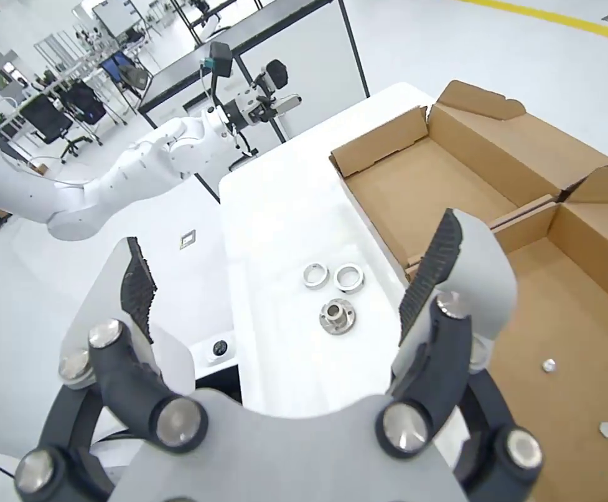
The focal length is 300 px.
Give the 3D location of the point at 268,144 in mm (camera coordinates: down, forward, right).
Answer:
(-386, 1062, -145)

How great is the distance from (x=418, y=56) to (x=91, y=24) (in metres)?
5.38

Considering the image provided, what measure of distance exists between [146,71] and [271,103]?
14.115 feet

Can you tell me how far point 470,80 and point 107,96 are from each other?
4.58 meters

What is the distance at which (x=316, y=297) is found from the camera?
1.670 feet

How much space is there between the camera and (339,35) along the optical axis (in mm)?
879

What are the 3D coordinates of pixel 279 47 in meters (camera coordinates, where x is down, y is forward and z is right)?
(-0.616, 0.848, -0.083)

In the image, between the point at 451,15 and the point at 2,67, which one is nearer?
the point at 451,15

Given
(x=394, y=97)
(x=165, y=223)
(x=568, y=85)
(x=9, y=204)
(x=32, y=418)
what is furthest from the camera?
(x=165, y=223)

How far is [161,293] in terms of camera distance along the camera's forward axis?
1617mm

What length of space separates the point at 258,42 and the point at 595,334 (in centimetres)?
98.9

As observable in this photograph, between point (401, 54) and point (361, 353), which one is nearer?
point (361, 353)

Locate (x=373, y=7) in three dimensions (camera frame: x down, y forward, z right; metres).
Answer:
(-2.564, 2.882, 0.720)

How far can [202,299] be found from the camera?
4.815 feet

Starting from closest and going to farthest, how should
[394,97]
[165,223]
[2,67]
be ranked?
[394,97]
[165,223]
[2,67]

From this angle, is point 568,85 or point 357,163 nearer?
point 357,163

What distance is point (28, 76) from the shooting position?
455.4cm

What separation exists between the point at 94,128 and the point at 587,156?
522.0 centimetres

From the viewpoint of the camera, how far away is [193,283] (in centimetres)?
156.0

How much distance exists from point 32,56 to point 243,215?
6.65 meters

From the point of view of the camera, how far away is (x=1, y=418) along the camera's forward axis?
0.33 m

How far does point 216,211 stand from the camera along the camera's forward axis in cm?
184.1

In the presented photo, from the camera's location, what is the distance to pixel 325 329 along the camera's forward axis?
46.6 centimetres
